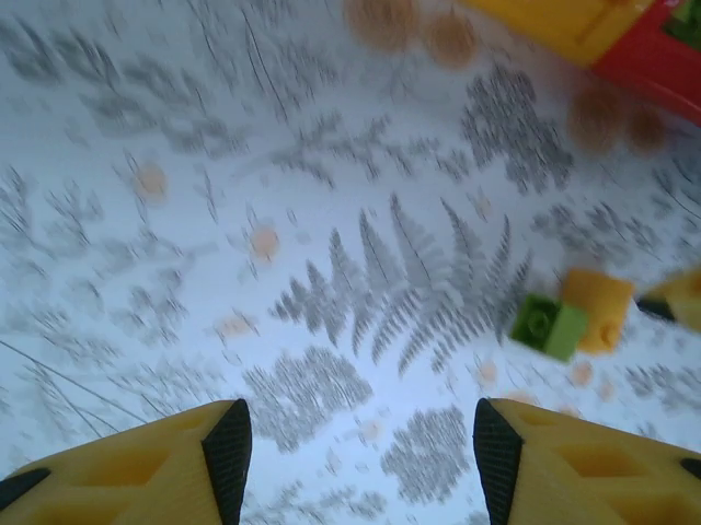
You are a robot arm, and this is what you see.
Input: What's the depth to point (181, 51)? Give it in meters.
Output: It's 0.190 m away.
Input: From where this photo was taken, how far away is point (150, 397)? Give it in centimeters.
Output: It's 20.5 cm away.
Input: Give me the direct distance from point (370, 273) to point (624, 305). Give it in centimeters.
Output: That's roughly 15.1 cm.
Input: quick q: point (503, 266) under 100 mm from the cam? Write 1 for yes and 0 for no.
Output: 0
